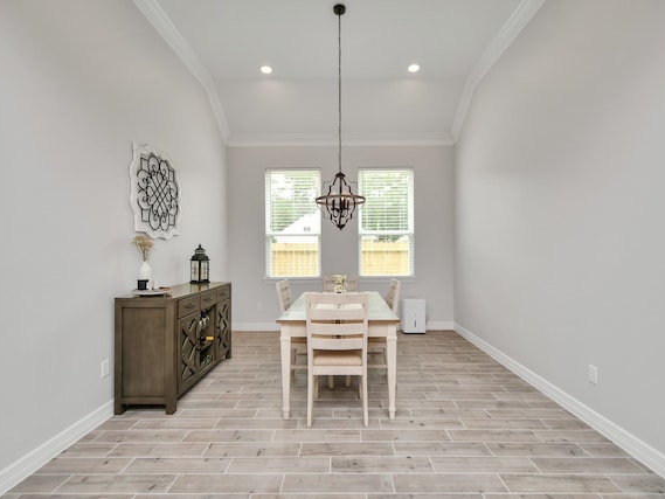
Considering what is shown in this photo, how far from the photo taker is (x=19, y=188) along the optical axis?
72.8 inches

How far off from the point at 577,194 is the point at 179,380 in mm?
3360

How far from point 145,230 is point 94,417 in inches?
57.6

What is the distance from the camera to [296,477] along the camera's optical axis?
6.00 ft

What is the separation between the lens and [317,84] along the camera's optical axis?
4478mm

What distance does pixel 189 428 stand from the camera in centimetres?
237

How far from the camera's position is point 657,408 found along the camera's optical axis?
1820mm

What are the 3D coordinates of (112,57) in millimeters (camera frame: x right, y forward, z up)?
(-1674, 2619, 1467)

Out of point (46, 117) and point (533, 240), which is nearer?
point (46, 117)

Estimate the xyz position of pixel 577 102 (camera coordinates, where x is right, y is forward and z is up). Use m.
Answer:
(1.80, 2.41, 1.08)

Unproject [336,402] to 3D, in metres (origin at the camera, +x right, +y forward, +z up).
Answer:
(0.03, 2.74, -1.24)

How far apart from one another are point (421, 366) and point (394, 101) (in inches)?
138

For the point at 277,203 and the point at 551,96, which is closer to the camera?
the point at 551,96

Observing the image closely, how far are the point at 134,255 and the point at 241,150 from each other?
285 cm

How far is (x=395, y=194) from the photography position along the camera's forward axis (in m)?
5.23

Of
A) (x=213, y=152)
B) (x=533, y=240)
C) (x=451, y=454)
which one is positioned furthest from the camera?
(x=213, y=152)

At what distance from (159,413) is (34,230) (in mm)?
1543

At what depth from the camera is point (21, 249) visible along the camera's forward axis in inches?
73.4

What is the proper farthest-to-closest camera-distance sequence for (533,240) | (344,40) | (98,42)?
(344,40)
(533,240)
(98,42)

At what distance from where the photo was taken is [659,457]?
1.79 m

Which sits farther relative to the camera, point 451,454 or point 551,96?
point 551,96

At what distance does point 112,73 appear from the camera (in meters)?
2.62

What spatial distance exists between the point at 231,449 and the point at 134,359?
1076 mm
